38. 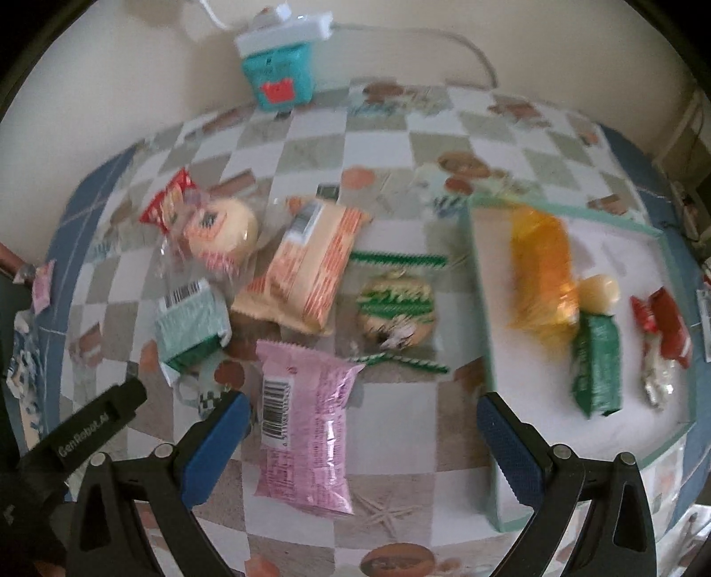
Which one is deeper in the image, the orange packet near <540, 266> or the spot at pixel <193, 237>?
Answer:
the spot at pixel <193, 237>
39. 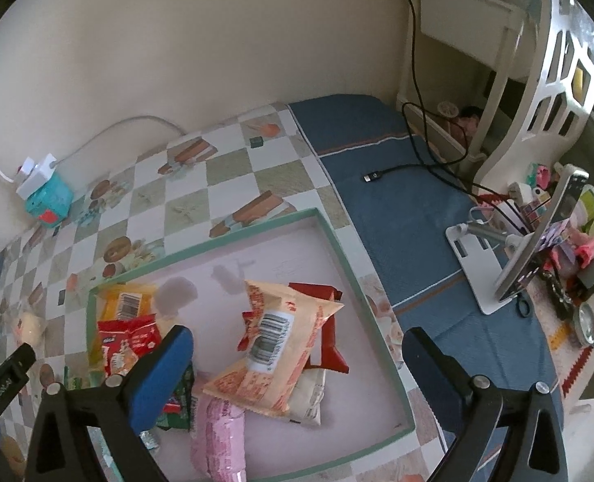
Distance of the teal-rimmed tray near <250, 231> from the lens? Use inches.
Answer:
10.0 inches
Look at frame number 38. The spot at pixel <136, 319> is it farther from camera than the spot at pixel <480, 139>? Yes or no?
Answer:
no
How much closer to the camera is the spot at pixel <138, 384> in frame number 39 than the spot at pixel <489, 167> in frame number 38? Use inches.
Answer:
6.4 inches
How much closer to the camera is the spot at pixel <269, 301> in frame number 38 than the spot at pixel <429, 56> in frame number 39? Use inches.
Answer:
7.9 inches
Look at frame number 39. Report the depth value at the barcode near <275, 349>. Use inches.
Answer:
5.5 inches
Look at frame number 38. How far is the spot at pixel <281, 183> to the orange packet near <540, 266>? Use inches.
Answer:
8.8 inches
